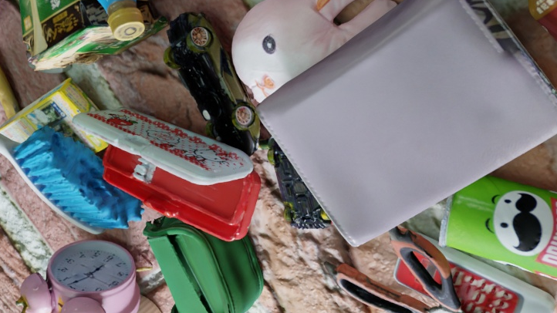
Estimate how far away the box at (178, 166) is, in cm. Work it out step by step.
Opposite edges: (72, 124), (256, 202)
True size ≈ 20.2 cm
Size in pixels = √((256 - 72)² + (202 - 124)²) = 200 px
Focal length ≈ 710 px
Distance from the camera = focal length × true size / size in pixels = 710 × 20.2 / 200 = 71.7 cm
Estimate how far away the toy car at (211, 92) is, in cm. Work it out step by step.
Opposite edges: (173, 19), (251, 155)
True size ≈ 15.6 cm
Size in pixels = √((251 - 173)² + (155 - 19)²) = 157 px
Distance from the camera = focal length × true size / size in pixels = 710 × 15.6 / 157 = 70.5 cm
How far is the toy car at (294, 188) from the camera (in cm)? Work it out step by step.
Opposite edges: (268, 141), (327, 227)
True size ≈ 10.2 cm
Size in pixels = √((327 - 268)² + (227 - 141)²) = 104 px
Distance from the camera = focal length × true size / size in pixels = 710 × 10.2 / 104 = 69.6 cm
